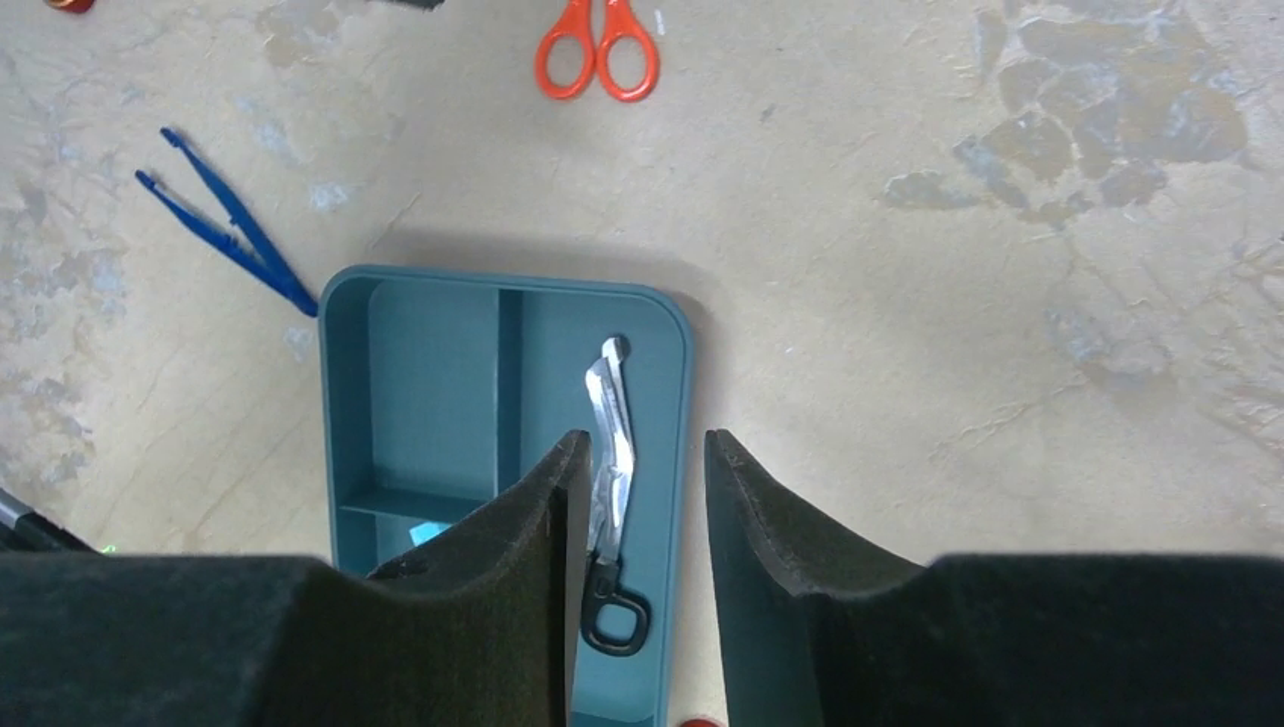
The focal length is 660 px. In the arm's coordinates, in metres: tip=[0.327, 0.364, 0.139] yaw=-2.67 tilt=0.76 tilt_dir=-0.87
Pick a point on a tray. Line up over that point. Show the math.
Tray: pixel (424, 349)
Spot straight below the gripper: (715, 363)
Offset right in the image ≈ -0.130 m
Offset up in the image ≈ 0.003 m
Image right, in the arm's axes = (cos(yaw), sin(yaw)) = (cos(-2.67), sin(-2.67)) = (-0.891, -0.454)
Image up, in the arm's axes = (-sin(yaw), cos(yaw)) = (0.454, -0.891)
Move = offset right * image right + offset up * image up = -0.130 * (-0.891, -0.454) + 0.003 * (0.454, -0.891) = (0.117, 0.056) m
Target = tip + move = (0.327, 0.364) + (0.117, 0.056) = (0.444, 0.420) m
Length of the move = sqrt(0.117^2 + 0.056^2) = 0.130 m
Already lined up (within 0.02 m)? 0.130 >= 0.02, so no
